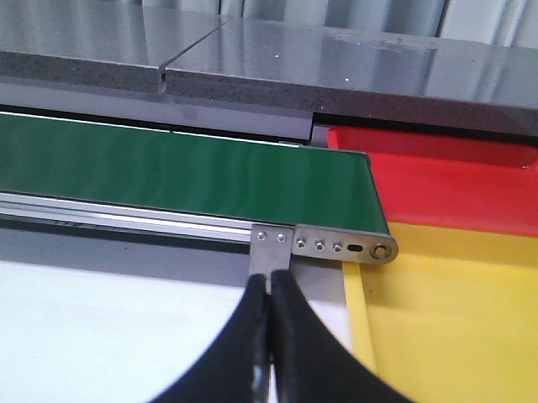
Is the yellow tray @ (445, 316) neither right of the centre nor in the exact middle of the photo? no
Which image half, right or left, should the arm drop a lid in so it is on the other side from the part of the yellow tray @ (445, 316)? left
